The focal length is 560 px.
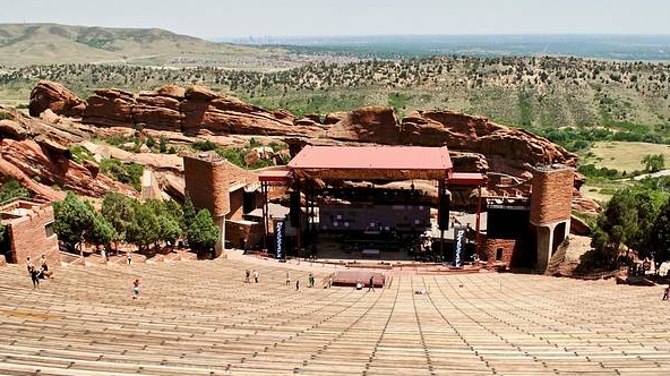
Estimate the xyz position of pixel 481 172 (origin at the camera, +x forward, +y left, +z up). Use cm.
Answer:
(5347, -1410, 148)

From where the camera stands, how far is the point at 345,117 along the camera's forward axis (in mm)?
64331

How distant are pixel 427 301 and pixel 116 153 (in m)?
39.4

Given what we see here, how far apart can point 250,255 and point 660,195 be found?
33182 millimetres

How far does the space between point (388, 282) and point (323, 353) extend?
2255cm

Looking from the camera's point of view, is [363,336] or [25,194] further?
[25,194]

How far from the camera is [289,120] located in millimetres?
70647

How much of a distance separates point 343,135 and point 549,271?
30.1 metres

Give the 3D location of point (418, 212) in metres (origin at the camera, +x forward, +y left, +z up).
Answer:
(45.18, -6.73, -1.96)

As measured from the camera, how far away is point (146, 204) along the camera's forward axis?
3653cm

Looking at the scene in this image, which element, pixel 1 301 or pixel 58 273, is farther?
pixel 58 273

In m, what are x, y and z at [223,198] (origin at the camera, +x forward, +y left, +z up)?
(41.86, 8.23, -0.78)

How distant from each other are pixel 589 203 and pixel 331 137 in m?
27.8

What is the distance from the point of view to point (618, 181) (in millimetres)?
72866

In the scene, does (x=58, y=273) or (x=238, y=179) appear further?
(x=238, y=179)

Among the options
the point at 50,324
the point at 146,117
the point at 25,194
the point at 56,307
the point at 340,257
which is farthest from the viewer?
the point at 146,117

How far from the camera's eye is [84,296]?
833 inches

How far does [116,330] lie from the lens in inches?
598

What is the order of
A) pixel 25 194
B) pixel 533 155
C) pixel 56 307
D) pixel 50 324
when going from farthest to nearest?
pixel 533 155, pixel 25 194, pixel 56 307, pixel 50 324

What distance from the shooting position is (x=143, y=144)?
64.7 meters

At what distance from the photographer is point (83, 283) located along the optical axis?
2404 cm

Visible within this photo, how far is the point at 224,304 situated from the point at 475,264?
24.0 metres

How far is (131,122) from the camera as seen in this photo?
2788 inches
